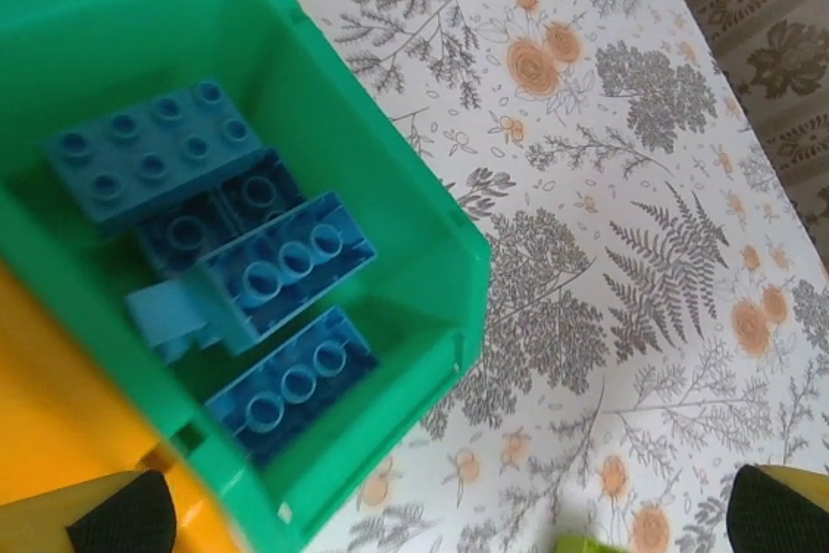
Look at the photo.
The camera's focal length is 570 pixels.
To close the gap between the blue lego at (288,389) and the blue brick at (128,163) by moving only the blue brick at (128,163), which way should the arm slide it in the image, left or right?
Right

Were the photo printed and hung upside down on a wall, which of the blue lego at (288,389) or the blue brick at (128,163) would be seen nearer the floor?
The blue brick

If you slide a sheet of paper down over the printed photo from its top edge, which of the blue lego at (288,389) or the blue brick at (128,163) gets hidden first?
The blue brick

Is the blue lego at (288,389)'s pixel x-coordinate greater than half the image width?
No

